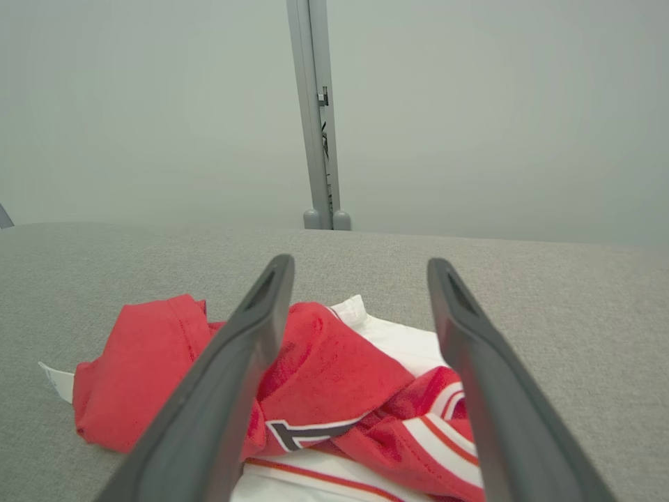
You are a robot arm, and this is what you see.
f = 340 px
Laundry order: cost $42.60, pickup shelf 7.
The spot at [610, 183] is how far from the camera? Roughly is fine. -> 0.58 m
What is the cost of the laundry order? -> It costs $42.60.
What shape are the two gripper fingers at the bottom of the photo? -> They are long and narrow with rounded tips.
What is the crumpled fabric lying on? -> The crumpled fabric is lying on a grey surface.
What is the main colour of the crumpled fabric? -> Red
